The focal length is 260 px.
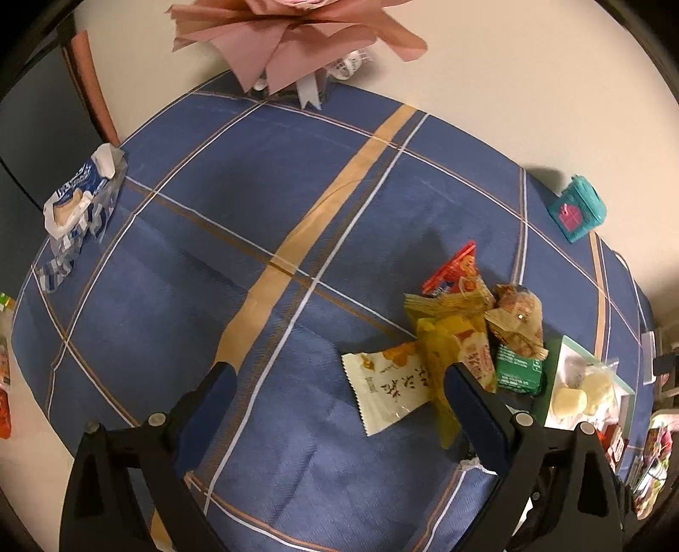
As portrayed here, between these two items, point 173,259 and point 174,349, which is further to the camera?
point 173,259

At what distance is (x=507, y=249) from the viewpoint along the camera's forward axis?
0.262m

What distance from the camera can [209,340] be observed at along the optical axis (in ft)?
0.639

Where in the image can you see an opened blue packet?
(76,204)

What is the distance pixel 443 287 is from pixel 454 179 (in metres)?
0.184

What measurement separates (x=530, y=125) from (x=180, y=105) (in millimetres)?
609

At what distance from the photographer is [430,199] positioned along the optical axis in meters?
0.273

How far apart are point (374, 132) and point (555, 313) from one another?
0.338 m

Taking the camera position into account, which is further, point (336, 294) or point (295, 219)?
point (295, 219)

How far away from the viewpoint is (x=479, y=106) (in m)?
0.301

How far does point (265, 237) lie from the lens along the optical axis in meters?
0.234

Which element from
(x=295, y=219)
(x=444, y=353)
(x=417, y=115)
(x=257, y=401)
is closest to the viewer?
(x=444, y=353)

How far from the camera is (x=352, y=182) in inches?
10.64

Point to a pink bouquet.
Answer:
[296, 38]

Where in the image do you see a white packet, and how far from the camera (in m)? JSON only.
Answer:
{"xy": [391, 390], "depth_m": 0.183}

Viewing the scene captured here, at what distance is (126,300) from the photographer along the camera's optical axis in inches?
7.71

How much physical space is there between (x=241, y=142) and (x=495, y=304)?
344 millimetres

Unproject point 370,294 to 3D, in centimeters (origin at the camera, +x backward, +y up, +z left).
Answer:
(-22.4, -0.3, -2.8)

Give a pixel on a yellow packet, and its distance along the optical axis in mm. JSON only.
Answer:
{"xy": [454, 352], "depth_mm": 151}

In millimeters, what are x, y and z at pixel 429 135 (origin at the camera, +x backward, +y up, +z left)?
(-327, 238, -138)

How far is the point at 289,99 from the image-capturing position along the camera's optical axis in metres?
0.328
